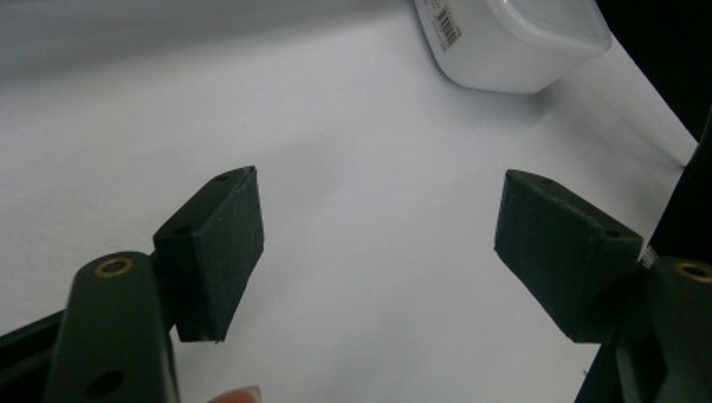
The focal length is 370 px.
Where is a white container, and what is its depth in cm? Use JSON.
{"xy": [507, 44], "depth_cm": 22.2}
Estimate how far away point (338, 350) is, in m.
0.158
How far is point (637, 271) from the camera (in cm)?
7.5
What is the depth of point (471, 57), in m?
0.239
